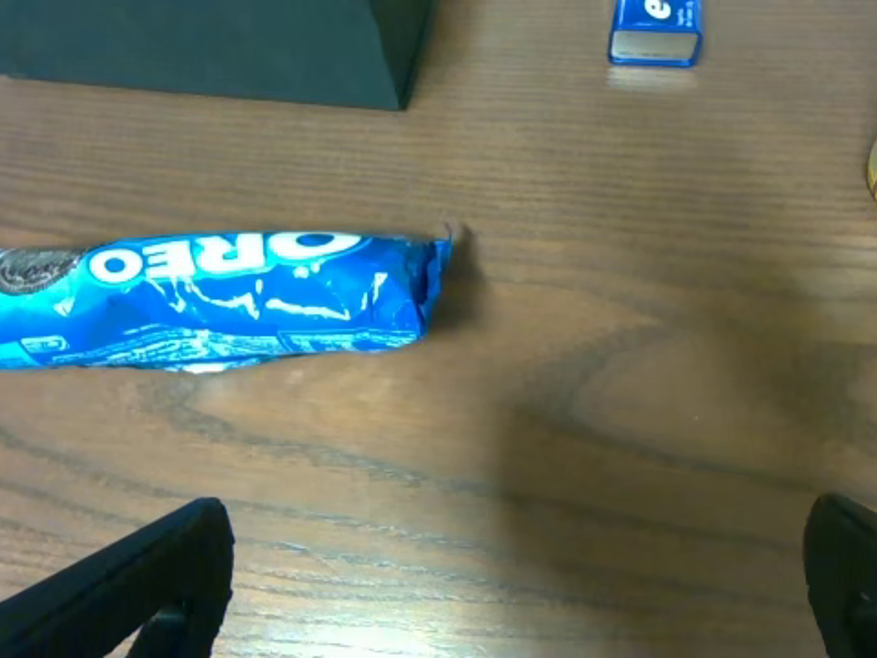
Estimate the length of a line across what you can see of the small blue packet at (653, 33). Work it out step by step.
Physical size: about 3.8 cm
Edge pixels: (611, 33), (702, 33)
Size in the image = 702 - 611 = 91 px
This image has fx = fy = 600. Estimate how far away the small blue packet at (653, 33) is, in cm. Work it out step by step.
Distance from the camera = focal length * physical size / size in the image = 600 * 3.8 / 91 = 25.1 cm
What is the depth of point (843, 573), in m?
0.083
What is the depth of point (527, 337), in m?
0.219
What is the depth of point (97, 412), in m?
0.216
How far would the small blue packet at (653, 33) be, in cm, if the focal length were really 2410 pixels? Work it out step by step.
Distance from the camera = focal length * physical size / size in the image = 2410 * 3.8 / 91 = 100.6 cm
